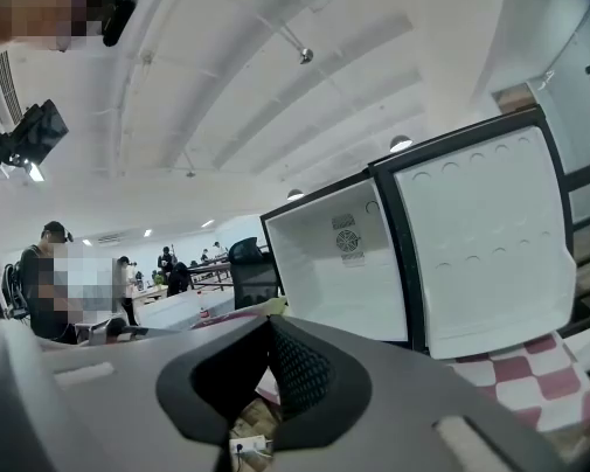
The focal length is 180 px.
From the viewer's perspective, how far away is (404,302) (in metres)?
0.381

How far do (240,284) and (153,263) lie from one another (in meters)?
4.328

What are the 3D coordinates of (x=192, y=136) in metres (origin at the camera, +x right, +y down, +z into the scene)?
(-2.021, -2.037, 2.892)

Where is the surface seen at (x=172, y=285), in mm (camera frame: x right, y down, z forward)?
(-1896, 796, 2308)

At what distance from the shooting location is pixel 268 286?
1.200 m

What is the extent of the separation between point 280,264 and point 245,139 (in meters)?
4.149

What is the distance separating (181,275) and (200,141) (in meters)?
2.895

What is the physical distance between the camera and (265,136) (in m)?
3.987

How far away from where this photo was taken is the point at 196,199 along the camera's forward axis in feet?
14.033

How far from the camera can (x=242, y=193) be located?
5.077m

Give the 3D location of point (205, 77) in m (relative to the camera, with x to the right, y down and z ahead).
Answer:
(-1.336, -2.526, 1.980)

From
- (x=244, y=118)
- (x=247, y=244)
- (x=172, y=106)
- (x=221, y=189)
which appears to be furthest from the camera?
(x=221, y=189)

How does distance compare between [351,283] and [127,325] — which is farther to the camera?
[351,283]

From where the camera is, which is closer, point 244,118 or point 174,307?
point 174,307

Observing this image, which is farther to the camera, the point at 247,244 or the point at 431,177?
the point at 247,244

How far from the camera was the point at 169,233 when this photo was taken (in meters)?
4.290

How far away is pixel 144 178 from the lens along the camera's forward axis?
334.6 cm

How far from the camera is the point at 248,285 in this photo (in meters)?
1.317

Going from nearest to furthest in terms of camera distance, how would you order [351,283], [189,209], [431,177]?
[431,177] → [351,283] → [189,209]

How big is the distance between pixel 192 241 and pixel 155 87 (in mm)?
3943

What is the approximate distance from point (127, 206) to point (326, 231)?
16.154ft

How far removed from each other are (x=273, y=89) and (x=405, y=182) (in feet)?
11.938

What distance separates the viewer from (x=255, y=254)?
1253mm
